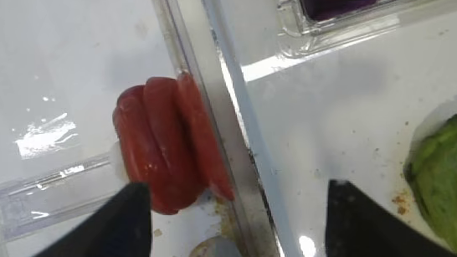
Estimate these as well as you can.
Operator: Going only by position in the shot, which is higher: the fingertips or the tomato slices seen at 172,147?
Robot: the tomato slices seen at 172,147
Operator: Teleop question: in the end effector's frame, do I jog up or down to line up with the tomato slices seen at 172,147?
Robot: down
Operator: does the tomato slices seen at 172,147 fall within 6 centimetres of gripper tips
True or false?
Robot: false
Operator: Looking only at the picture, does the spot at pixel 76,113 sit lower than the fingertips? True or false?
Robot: false
